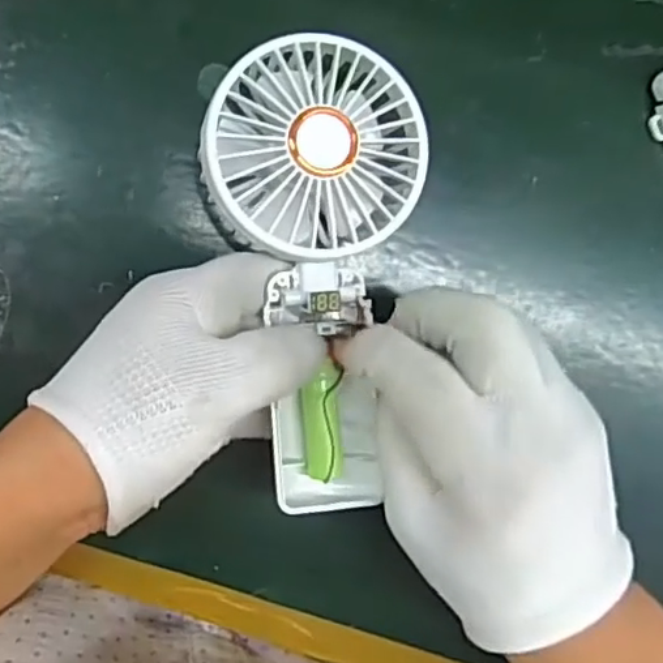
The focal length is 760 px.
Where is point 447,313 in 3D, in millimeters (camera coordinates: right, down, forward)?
(39, -8, 286)

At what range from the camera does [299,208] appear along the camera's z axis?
0.287 m

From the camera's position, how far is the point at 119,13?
0.312 metres

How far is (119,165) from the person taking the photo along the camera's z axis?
1.046ft

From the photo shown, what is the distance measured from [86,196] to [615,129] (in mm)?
238

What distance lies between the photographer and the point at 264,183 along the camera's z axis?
0.284 metres

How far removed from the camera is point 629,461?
0.371 metres

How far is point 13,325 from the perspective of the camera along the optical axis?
0.315 m

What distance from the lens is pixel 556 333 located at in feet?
1.190

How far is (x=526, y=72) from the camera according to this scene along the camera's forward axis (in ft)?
1.135

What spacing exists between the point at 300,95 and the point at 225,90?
0.030 m

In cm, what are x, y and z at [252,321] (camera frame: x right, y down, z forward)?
(-3.4, -0.5, 30.4)

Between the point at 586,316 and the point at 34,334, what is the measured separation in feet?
0.803

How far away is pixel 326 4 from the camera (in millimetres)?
332

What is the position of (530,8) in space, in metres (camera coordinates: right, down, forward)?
(0.085, -0.145, 0.342)
